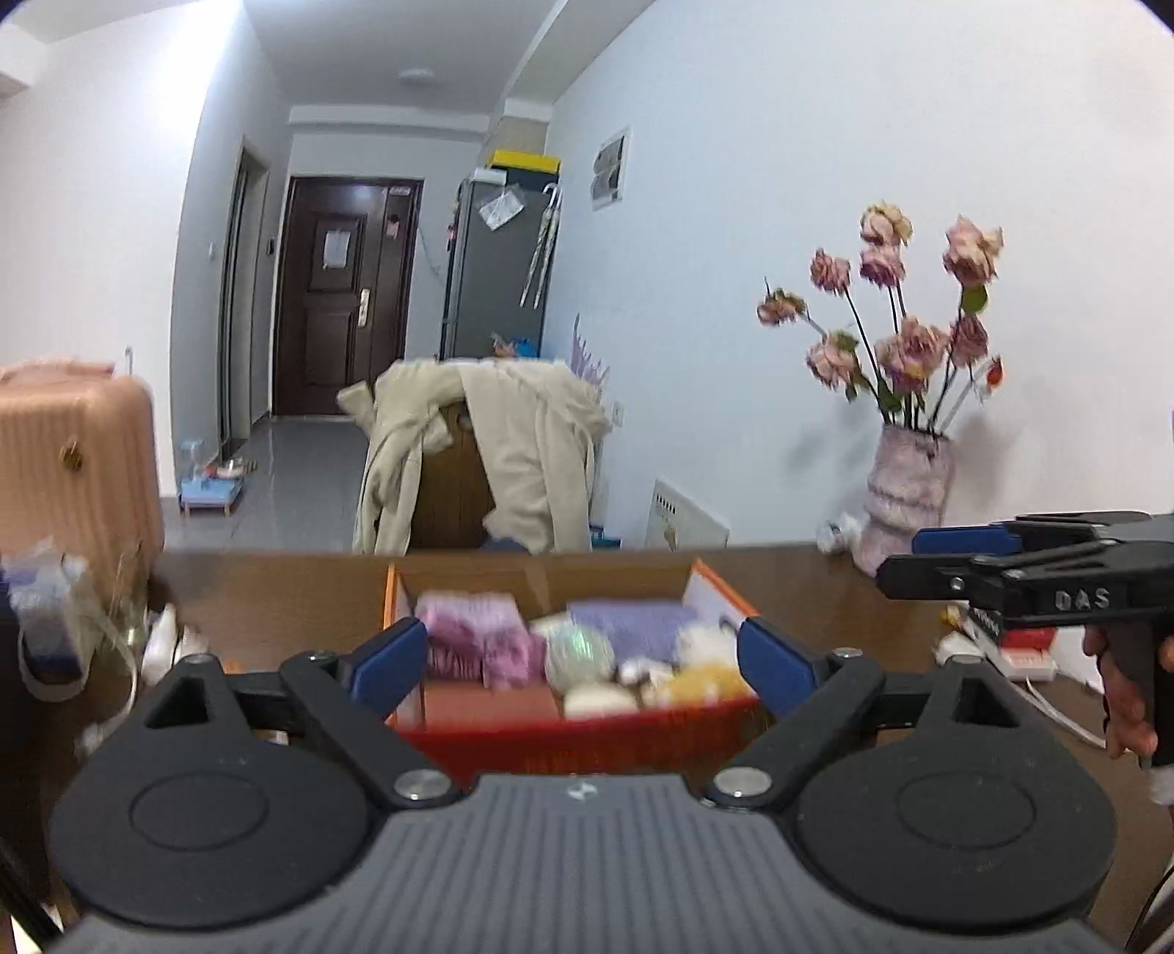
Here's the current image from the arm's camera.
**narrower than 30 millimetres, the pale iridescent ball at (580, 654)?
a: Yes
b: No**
b

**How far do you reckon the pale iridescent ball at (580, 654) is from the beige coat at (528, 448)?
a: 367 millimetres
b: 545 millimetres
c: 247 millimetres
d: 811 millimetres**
d

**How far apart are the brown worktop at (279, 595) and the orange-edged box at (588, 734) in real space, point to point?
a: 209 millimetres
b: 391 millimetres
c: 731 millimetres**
b

